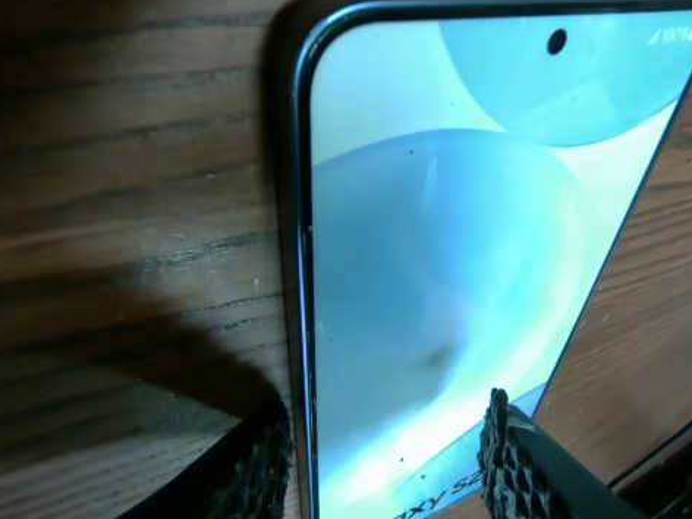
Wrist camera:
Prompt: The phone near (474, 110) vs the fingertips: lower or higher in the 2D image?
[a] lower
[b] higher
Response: b

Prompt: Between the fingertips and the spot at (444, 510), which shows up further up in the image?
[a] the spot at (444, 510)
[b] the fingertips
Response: b

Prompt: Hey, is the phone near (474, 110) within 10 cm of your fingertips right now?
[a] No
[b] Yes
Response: b

